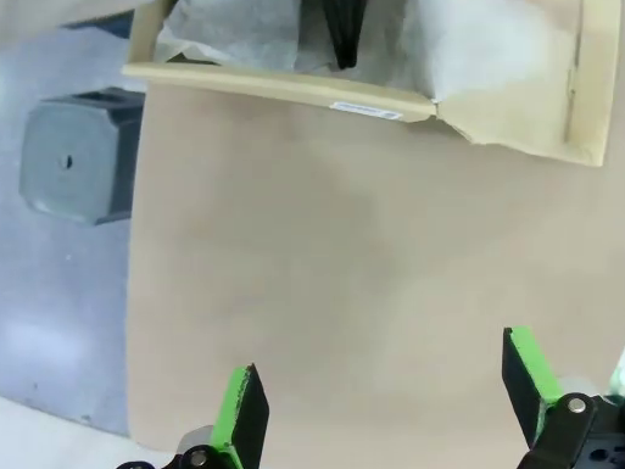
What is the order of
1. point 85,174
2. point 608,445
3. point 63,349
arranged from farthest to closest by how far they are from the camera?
1. point 63,349
2. point 85,174
3. point 608,445

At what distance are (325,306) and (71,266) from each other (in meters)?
1.243

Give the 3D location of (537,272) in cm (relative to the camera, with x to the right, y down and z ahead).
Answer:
(24.2, 3.9, 43.3)

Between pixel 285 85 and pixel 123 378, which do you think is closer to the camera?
pixel 285 85

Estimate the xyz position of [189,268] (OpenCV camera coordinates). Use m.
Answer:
(-0.120, 0.033, 0.420)

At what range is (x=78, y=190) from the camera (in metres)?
0.880

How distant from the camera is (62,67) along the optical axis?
1.190 meters

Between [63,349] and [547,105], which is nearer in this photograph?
[547,105]

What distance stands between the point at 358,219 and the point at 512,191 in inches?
6.24

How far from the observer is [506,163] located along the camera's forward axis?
0.404 metres

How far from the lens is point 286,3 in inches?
11.21

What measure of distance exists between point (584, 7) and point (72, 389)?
185.5 cm

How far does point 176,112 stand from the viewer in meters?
0.384

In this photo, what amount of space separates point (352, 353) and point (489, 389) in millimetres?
174

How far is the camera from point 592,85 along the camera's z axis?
365 mm

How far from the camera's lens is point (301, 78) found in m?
0.268

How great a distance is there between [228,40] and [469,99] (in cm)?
17.3

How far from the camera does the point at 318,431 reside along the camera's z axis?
472 mm

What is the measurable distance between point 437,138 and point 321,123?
4.32 inches

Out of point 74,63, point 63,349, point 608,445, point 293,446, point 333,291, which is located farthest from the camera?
point 63,349

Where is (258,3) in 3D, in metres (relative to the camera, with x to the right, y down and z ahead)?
(-0.037, -0.162, 0.281)

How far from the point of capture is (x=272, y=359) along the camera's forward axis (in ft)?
1.468

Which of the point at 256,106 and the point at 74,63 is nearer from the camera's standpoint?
the point at 256,106
